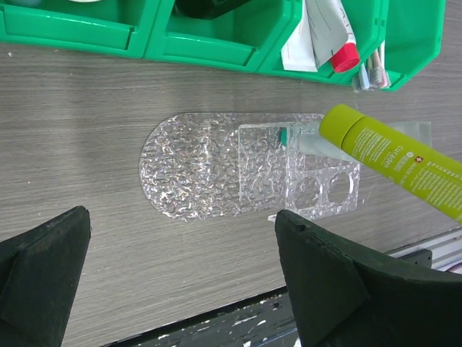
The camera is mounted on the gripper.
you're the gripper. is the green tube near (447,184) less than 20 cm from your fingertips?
yes
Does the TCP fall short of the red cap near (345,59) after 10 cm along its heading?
yes
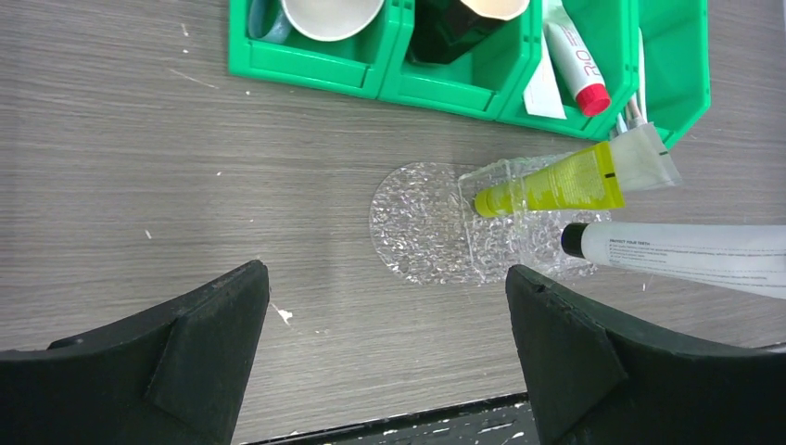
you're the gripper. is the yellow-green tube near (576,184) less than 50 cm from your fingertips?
yes
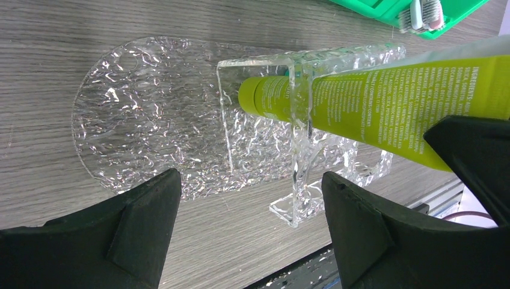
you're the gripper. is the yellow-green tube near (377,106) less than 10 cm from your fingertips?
yes
